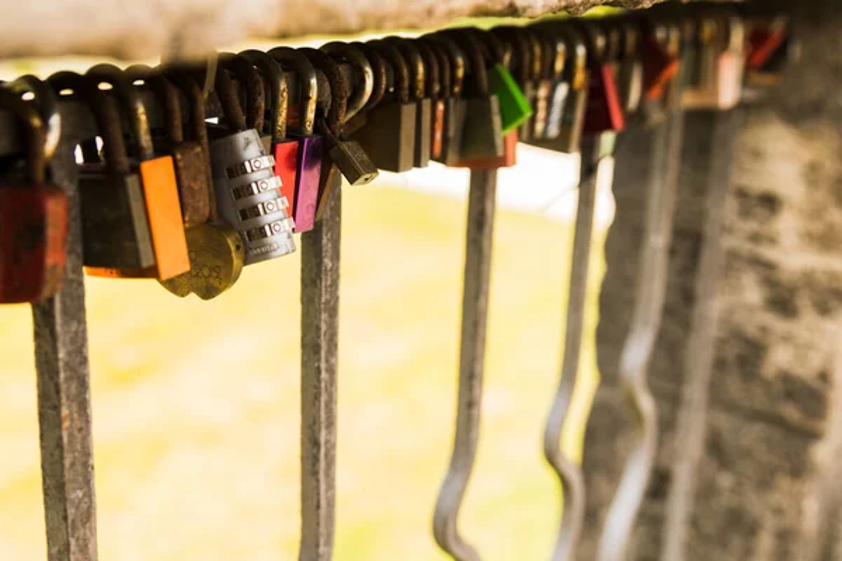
Query: How far is the orange padlock at (x=150, y=185) from where the picture was taken, in inches? Reply in plain English.
Result: The range from the camera to the orange padlock at (x=150, y=185) is 19.8 inches.
Query: please estimate depth for the purple padlock at (x=303, y=136)
In inches, please. Reply in plain English.
Result: The purple padlock at (x=303, y=136) lies at roughly 22.3 inches from the camera.
Query: Estimate the distance between the camera and the brass padlock at (x=215, y=232). In inches, please. Reply in plain English.
Result: The brass padlock at (x=215, y=232) lies at roughly 21.4 inches from the camera.
Query: The red padlock at (x=278, y=121) — depth, in inches? Reply in plain English.
Result: From the viewpoint of this photo, the red padlock at (x=278, y=121) is 21.8 inches away.
